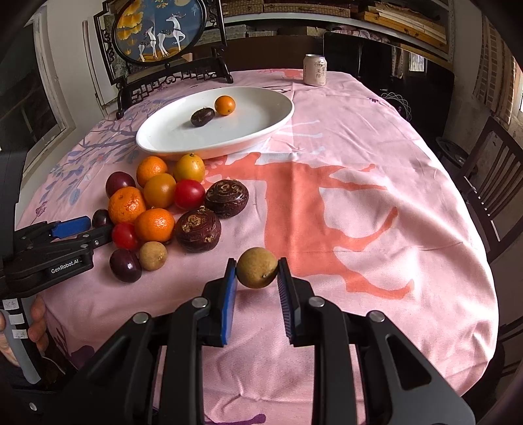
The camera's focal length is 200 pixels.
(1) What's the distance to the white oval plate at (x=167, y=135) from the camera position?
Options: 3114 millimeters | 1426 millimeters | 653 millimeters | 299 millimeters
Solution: 299 millimeters
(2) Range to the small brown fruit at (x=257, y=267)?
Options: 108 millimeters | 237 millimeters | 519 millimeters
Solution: 108 millimeters
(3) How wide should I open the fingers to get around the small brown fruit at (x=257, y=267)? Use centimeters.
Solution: 2.3 centimeters
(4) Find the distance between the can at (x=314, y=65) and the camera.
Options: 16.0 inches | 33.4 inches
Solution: 16.0 inches
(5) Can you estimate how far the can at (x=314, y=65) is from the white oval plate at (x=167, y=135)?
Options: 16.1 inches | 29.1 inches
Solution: 16.1 inches
